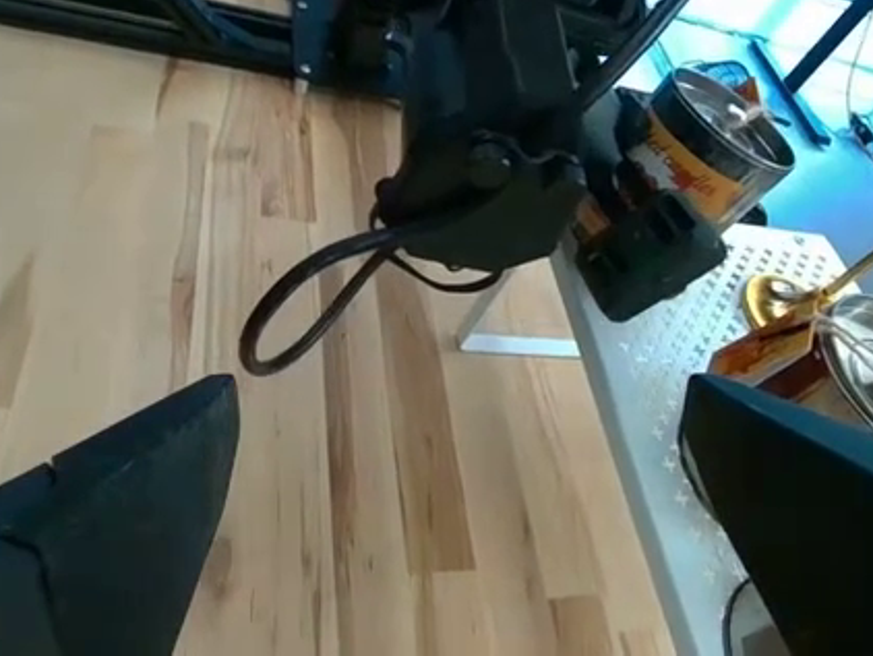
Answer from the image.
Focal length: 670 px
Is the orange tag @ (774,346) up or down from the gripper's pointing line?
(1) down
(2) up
(1) down
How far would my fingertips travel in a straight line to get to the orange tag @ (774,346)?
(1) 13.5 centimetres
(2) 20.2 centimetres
(2) 20.2 centimetres
